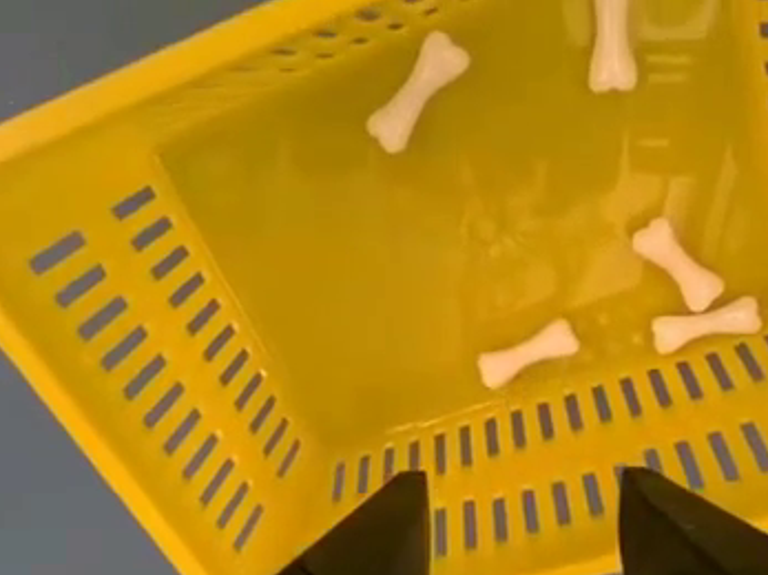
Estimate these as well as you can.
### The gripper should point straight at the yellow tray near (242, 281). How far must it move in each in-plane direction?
left: 6.2 centimetres; up: 2.1 centimetres

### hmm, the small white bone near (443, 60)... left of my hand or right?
left

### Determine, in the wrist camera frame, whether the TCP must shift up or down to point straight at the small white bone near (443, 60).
up

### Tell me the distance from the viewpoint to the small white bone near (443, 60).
approx. 14.2 centimetres

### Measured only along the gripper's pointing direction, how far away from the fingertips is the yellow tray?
approx. 7.3 centimetres

